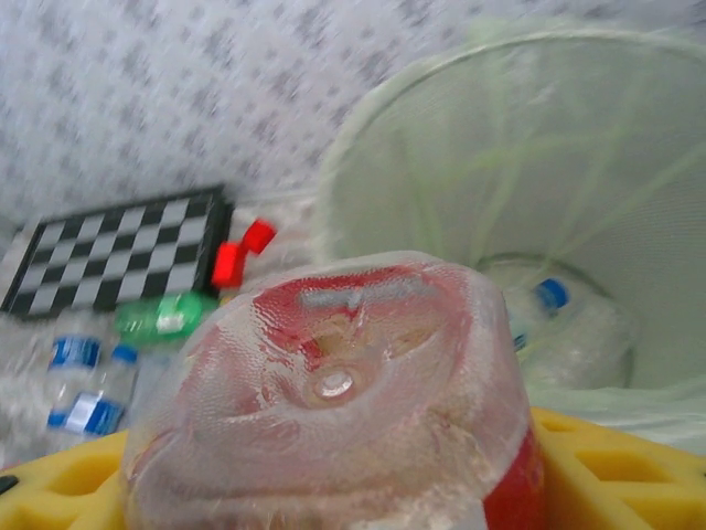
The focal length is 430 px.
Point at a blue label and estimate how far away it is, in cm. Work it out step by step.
Position in the image: (72, 350)
Edges: (75, 336), (75, 366)
Size in the image = 366 - 336 = 30 px
Real size ≈ 4.0 cm
Depth = focal length × real size / size in the image = 430 × 4.0 / 30 = 57.3 cm
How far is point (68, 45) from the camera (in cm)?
50.7
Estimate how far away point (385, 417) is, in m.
0.062
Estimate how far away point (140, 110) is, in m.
0.588
